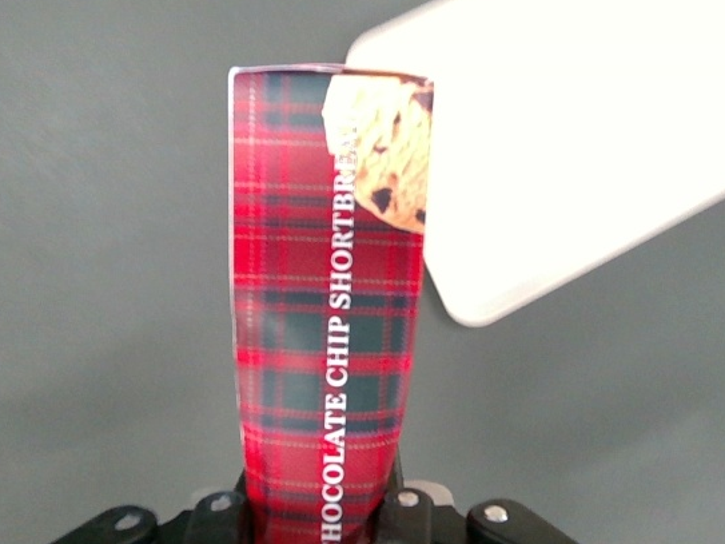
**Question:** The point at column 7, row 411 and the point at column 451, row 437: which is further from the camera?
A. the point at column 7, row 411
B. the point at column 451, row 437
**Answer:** B

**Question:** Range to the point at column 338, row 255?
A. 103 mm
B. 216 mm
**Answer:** A

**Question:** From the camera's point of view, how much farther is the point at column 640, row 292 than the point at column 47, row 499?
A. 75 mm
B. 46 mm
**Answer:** A

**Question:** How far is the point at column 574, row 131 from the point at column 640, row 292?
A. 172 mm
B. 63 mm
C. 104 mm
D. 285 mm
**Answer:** A

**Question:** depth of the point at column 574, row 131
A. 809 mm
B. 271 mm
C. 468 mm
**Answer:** C

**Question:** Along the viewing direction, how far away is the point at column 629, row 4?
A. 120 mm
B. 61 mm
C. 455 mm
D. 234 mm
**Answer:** C

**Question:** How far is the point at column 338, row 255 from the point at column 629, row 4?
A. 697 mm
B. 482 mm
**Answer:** B

